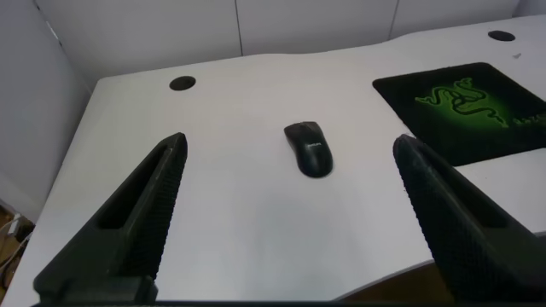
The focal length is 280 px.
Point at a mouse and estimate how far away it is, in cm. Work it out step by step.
Location: (304, 133)
Opposite edges: (296, 155), (326, 142)
Apparent size = √((326 − 296)² + (155 − 142)²) = 33 px
Physical size ≈ 4.9 cm
Distance = focal length × physical size ÷ apparent size = 280 × 4.9 ÷ 33 = 41.6 cm
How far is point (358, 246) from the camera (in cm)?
34.0
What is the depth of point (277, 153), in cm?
45.6
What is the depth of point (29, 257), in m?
0.350
